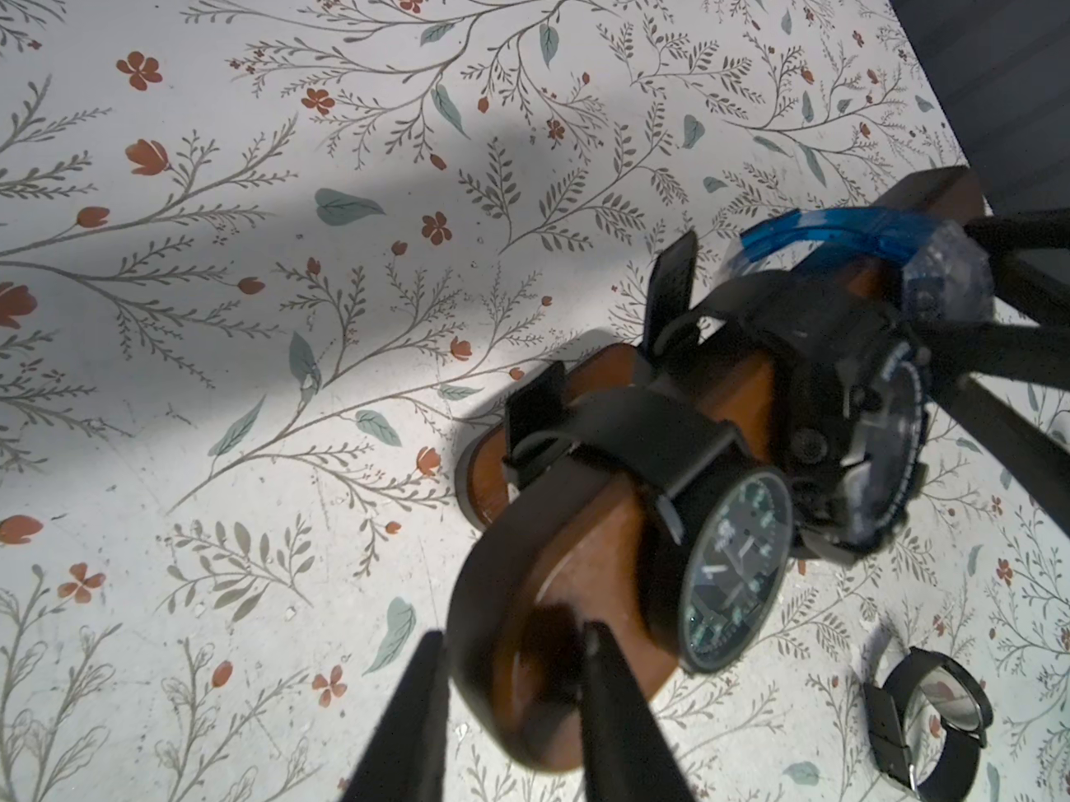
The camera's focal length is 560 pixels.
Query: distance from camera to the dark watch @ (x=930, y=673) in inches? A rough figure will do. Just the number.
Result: 12
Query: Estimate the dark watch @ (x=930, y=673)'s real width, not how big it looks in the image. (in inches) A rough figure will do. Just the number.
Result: 3
